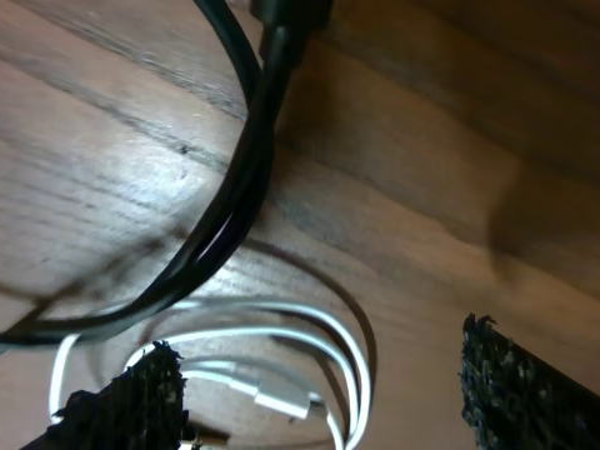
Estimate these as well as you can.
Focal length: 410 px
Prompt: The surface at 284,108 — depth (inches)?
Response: 3.8 in

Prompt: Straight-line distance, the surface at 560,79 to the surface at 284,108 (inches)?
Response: 2.5 in

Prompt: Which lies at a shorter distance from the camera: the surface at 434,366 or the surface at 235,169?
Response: the surface at 235,169

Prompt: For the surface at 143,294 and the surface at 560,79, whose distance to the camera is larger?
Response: the surface at 143,294

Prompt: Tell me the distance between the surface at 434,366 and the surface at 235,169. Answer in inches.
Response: 3.7 in

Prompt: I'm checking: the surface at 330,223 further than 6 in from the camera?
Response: no

